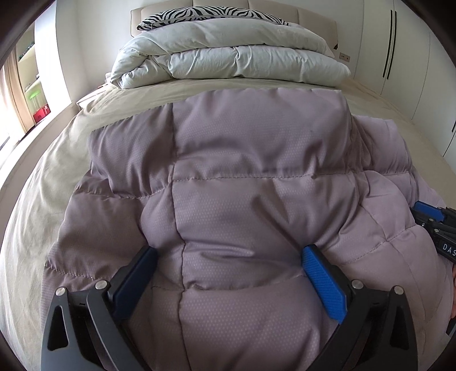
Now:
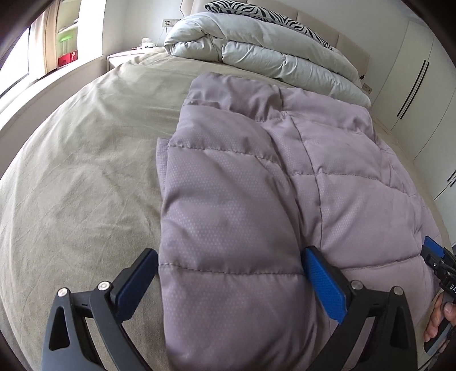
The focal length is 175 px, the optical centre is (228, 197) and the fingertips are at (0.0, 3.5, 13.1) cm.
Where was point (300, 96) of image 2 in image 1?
[198, 122]
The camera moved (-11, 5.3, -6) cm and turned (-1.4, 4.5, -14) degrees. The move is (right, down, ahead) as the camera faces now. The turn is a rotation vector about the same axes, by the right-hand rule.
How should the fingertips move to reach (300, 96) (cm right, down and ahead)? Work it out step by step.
Same point in image 1: (198, 122)
Lens distortion: too large to triangulate
Depth by eye ≈ 17.7 cm
Right of the camera ≈ 8.9 cm
Down from the camera ≈ -12.4 cm
From the fingertips = (right, down, depth) − fingertips = (8.9, -12.4, 17.7) − (0.0, 3.5, 13.1) = (8.9, -15.9, 4.6) cm
Between the fingers? no
